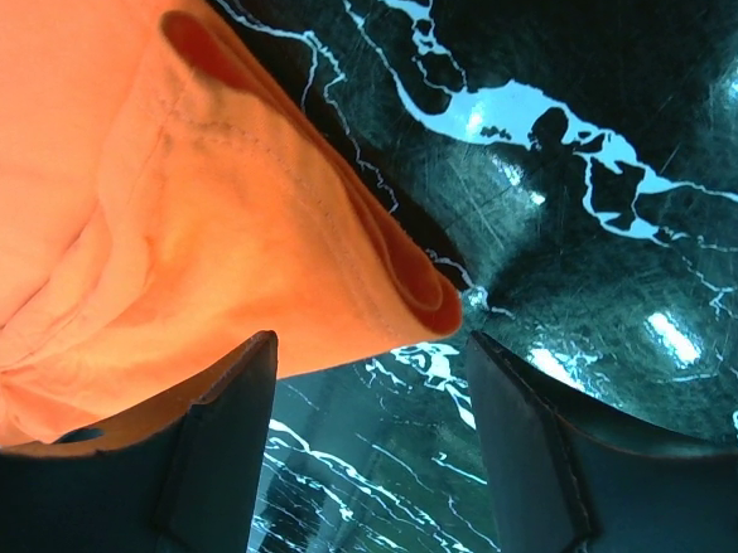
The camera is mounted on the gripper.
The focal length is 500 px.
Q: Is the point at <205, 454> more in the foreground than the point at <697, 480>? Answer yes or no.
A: no
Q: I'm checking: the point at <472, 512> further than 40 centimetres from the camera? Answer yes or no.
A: no
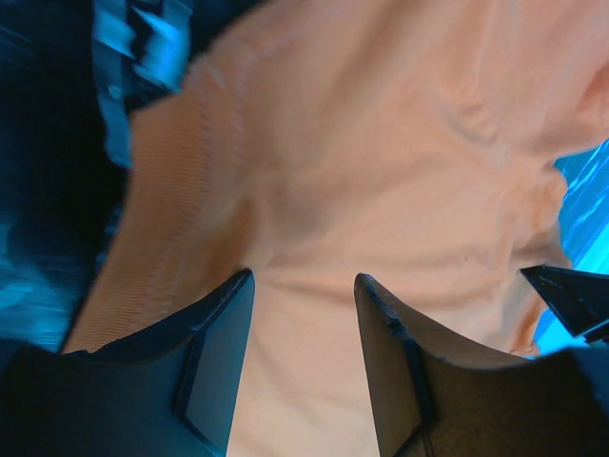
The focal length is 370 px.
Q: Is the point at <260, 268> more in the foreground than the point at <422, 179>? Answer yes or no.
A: yes
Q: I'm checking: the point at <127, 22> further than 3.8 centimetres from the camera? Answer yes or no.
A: yes
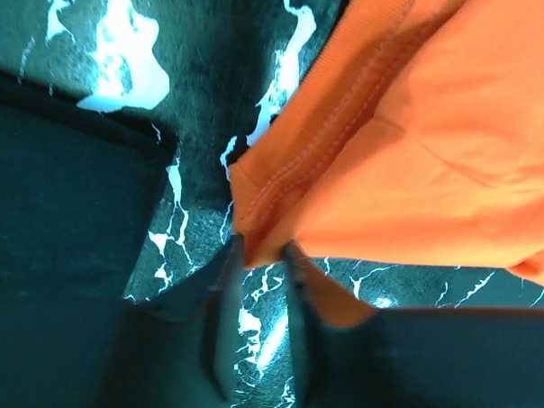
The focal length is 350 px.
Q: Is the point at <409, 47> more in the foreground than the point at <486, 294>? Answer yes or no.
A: yes
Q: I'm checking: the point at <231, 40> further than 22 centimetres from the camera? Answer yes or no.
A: no
